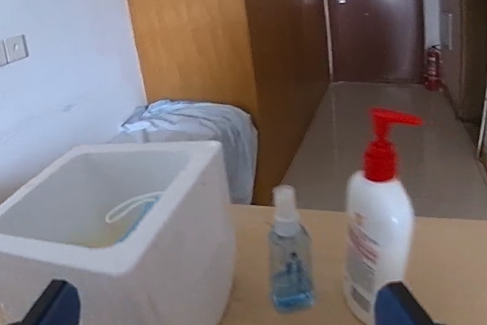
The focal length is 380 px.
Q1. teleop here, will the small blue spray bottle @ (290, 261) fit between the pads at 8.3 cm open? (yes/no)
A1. Yes

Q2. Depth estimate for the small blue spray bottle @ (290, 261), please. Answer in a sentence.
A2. In camera coordinates, the small blue spray bottle @ (290, 261) has a depth of 32.7 cm.

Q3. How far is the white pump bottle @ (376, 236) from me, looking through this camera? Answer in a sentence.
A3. The distance from the camera to the white pump bottle @ (376, 236) comes out to 26.9 cm.

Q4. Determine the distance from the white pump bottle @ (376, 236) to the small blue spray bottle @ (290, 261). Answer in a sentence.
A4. The Euclidean distance from the white pump bottle @ (376, 236) to the small blue spray bottle @ (290, 261) measures 8.7 cm.

